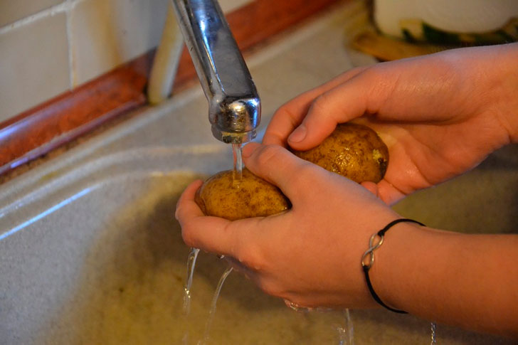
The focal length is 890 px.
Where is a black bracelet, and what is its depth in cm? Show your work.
Pixel: (372, 259)
Endpoints: (374, 299), (390, 222)
Apparent size = sqrt((390 - 374)^2 + (299 - 222)^2) = 79 px
True size: about 5.6 cm
Distance = focal length * true size / apparent size = 890 * 5.6 / 79 = 63.1 cm
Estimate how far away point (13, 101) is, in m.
0.798
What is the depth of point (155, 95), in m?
0.890
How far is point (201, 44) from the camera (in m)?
0.666
